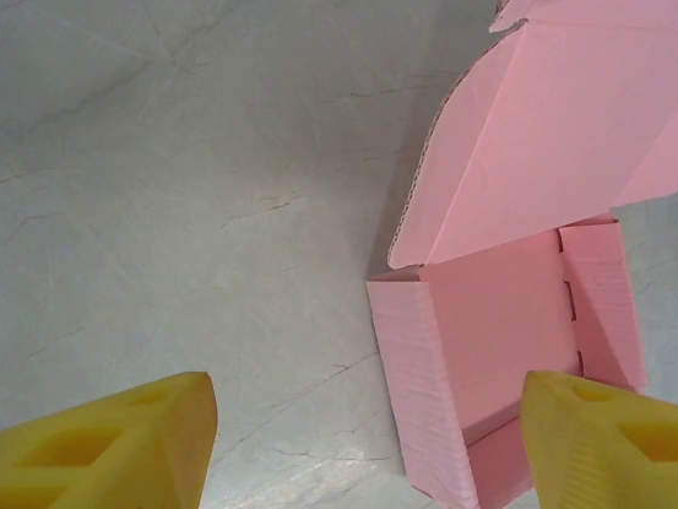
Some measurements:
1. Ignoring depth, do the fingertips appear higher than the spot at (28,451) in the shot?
yes
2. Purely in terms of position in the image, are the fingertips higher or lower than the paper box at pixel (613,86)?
lower
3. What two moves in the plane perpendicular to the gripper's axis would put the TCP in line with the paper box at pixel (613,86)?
99 mm right; 35 mm up
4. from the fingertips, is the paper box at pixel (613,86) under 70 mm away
no
